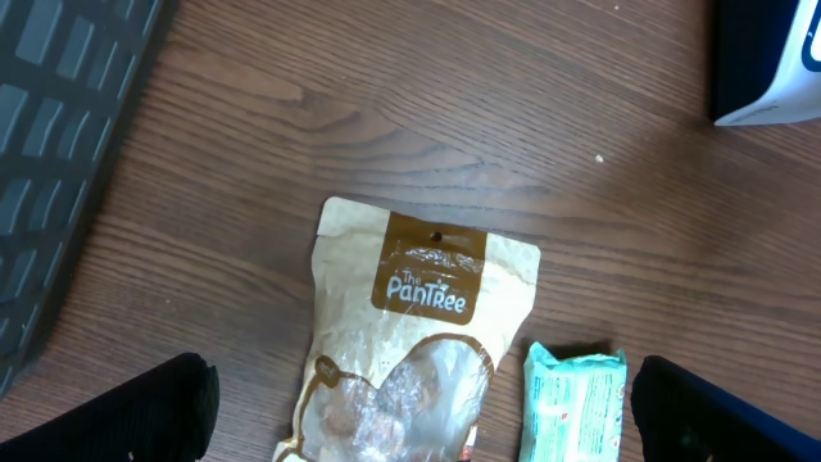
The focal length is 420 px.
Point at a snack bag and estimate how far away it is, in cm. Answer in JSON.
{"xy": [426, 284], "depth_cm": 26.9}
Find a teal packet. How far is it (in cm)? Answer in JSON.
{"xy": [574, 386], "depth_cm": 28.8}
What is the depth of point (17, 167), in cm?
17.4
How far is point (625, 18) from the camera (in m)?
0.308
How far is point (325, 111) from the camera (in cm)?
28.3
